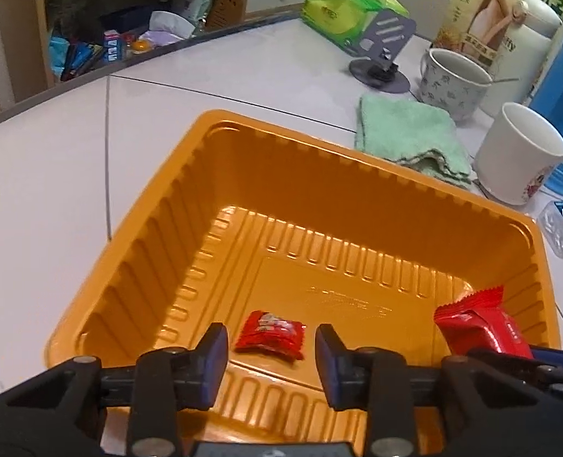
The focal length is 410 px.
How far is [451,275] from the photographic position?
1.024 feet

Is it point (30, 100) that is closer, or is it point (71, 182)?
point (71, 182)

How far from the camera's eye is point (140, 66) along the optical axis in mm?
437

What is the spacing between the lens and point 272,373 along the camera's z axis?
0.772 ft

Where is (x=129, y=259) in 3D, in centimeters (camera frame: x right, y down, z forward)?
(-7.8, 1.6, 19.8)

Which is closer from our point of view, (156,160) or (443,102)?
(156,160)

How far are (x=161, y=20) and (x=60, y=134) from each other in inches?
31.33

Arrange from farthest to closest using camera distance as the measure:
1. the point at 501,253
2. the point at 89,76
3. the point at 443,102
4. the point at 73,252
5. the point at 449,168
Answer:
the point at 443,102 → the point at 89,76 → the point at 449,168 → the point at 501,253 → the point at 73,252

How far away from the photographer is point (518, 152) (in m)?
0.342

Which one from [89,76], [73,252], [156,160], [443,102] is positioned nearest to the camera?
[73,252]

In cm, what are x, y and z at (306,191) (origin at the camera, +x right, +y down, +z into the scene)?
(1.9, -2.7, 29.9)

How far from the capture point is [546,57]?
1.412ft

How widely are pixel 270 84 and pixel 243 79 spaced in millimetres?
33

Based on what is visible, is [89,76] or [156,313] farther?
[89,76]

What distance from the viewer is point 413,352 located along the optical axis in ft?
0.864

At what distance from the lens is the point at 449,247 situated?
0.299m

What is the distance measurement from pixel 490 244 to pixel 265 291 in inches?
6.99

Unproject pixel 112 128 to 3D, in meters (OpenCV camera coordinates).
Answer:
(-0.161, -0.096, 0.357)

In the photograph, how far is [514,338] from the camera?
171 mm

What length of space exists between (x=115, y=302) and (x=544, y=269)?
27.8 cm

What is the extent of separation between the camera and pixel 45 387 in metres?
0.076

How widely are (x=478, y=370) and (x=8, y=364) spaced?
0.253m

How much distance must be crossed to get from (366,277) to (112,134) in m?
0.259
